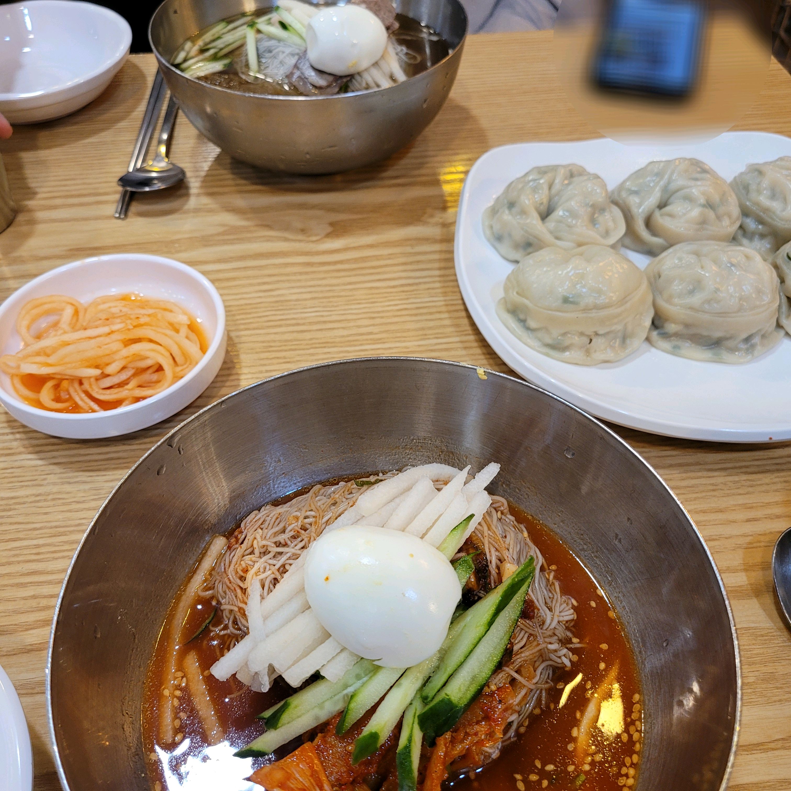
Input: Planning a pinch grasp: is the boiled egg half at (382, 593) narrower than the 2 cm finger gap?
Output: no
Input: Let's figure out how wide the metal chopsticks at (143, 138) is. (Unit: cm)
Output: 0.7 cm
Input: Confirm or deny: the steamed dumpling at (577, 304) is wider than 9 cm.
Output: no
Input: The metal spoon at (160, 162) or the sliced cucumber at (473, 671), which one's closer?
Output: the sliced cucumber
